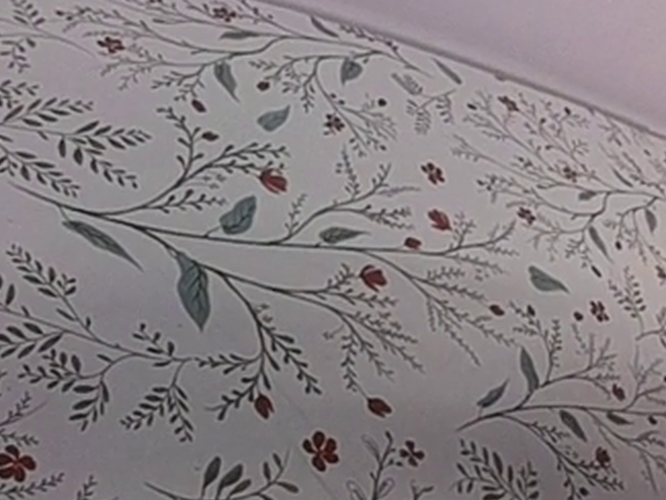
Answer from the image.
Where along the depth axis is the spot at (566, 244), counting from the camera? 46.2 cm.
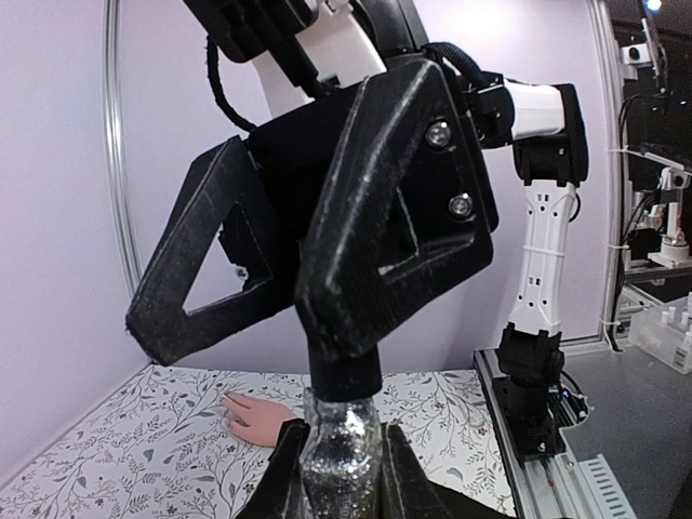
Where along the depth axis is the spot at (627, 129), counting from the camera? 50.9 cm.
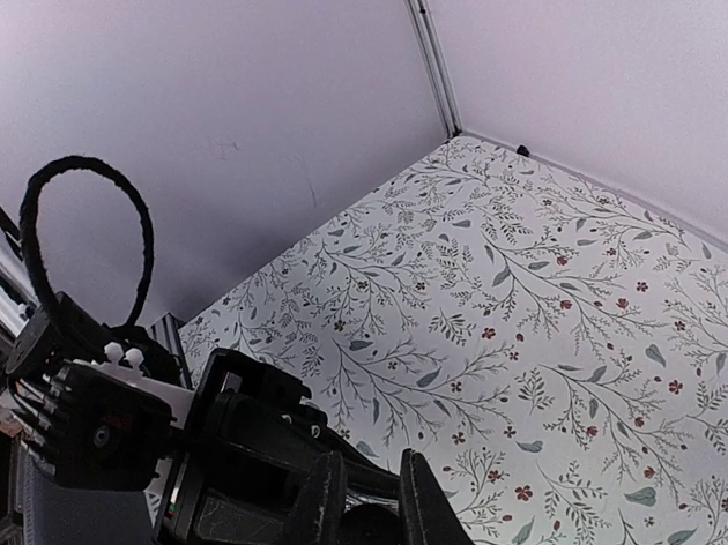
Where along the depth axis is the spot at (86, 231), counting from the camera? 56.2 cm.
